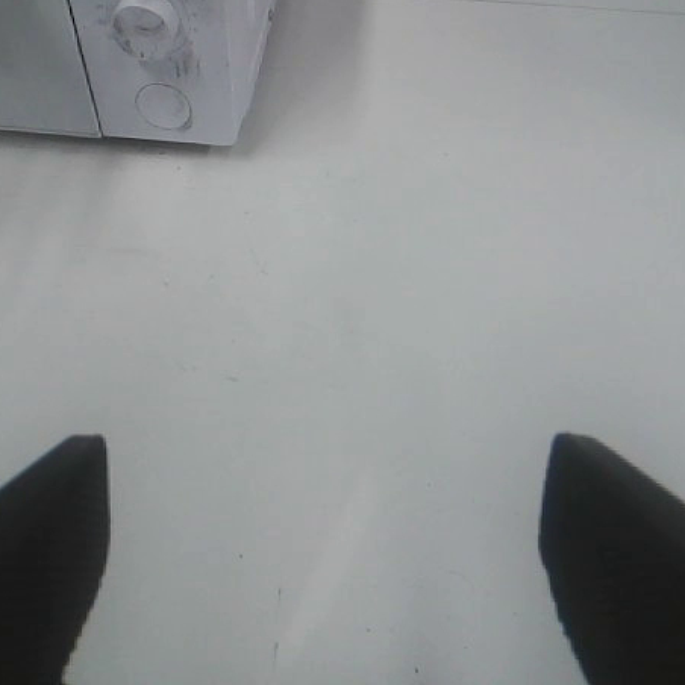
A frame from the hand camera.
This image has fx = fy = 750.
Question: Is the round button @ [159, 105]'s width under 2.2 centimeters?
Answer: no

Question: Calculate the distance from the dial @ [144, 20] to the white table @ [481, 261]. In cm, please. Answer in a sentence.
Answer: The actual distance between the dial @ [144, 20] and the white table @ [481, 261] is close to 24.7 centimeters.

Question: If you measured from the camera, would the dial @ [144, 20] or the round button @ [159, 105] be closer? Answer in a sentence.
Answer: Looking at the dial @ [144, 20] and the round button @ [159, 105], the camera sits closer to the dial.

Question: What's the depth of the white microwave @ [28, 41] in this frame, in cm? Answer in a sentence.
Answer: The range from the camera to the white microwave @ [28, 41] is 47.0 centimeters.

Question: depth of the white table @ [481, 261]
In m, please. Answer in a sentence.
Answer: The white table @ [481, 261] has a depth from the camera of 0.480 meters.

